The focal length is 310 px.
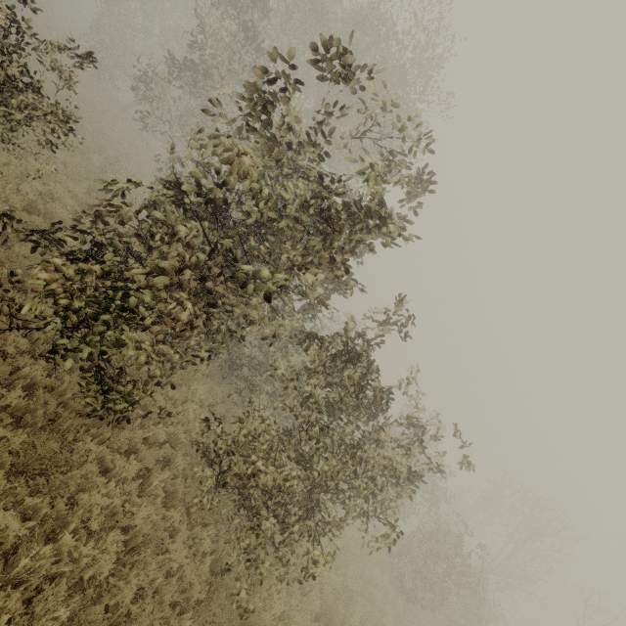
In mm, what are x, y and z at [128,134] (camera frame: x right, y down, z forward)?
(-15260, -14775, 25906)

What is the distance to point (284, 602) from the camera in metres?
7.28

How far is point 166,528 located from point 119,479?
1.36 m

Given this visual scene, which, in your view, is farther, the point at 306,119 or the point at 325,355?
the point at 306,119

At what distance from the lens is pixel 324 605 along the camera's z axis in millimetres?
8539

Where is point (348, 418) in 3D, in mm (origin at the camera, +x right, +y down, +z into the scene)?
(852, 2510, 7473)

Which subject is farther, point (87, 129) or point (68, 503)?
point (87, 129)

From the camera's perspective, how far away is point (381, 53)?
13.0m

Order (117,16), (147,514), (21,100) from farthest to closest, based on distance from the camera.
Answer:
(117,16), (147,514), (21,100)

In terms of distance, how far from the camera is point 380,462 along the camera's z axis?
18.9 feet

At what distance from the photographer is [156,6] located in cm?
2706

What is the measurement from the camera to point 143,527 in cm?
533

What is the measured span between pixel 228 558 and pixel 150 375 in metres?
4.79

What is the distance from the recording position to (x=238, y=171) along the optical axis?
3.73 m

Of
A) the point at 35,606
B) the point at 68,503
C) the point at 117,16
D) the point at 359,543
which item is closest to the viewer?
the point at 35,606

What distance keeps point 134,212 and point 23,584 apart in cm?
509

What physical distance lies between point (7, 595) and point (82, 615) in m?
0.85

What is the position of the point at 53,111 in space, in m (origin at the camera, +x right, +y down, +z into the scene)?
(-3.63, -2.83, 4.38)

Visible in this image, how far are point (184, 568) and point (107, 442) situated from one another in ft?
8.56

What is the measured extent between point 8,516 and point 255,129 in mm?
5663

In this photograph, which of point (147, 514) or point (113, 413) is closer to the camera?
point (113, 413)
